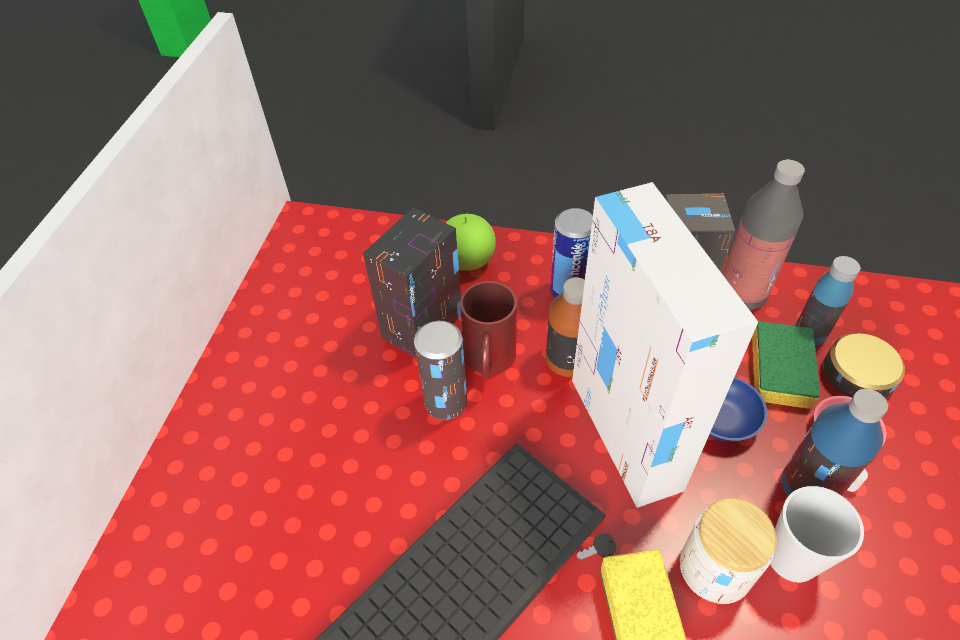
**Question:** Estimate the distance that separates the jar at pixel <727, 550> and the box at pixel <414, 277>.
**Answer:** about 43.0 cm

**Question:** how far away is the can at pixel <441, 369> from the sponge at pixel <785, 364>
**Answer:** about 42.3 cm

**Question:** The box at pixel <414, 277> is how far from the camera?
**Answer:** about 81.9 cm

